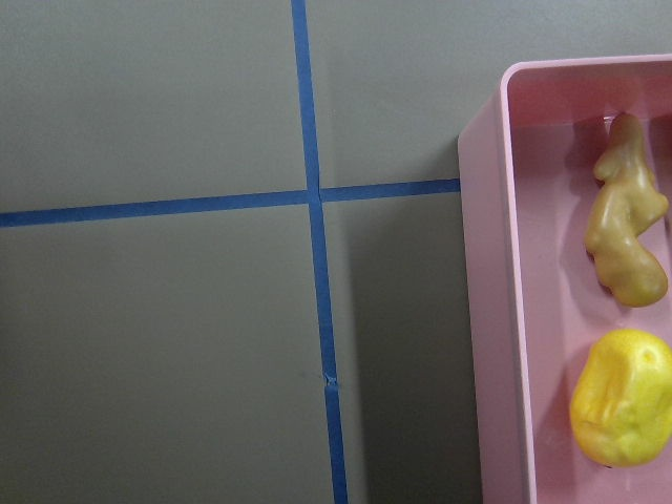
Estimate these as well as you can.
Estimate the distance that separates the ginger at <625, 232> and the spot at <244, 155>.
A) 27.1 centimeters B) 12.9 centimeters C) 56.9 centimeters D) 6.2 centimeters
A)
Where along the depth axis is the spot at <628, 216>, counting from the camera?
A) 23.0 centimeters B) 33.7 centimeters C) 15.7 centimeters D) 10.7 centimeters
B)
Tell me the distance from the viewpoint to the spot at <188, 42>.
A) 34.7 centimeters B) 12.6 centimeters C) 20.9 centimeters
A)
What's the depth to the ginger at <625, 232>?
A) 33.6 centimeters B) 69.8 centimeters
A)
